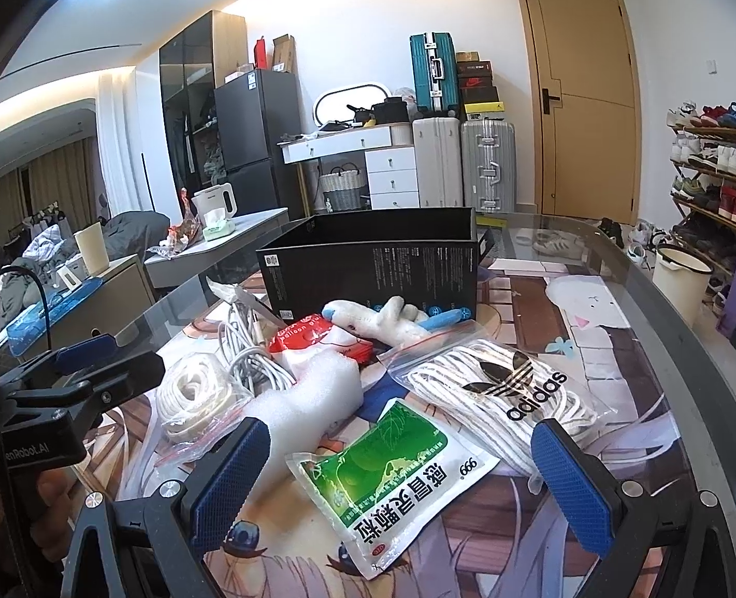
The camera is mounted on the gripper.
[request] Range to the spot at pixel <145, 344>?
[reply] ~31 centimetres
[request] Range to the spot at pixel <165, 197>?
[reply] ~276 centimetres
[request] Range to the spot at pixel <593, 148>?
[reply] ~182 centimetres
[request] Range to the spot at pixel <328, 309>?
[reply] ~23 centimetres
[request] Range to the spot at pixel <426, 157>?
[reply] ~192 centimetres
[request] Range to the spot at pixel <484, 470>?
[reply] ~13 centimetres
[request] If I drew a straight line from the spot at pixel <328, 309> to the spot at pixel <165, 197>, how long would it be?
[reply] ~350 centimetres
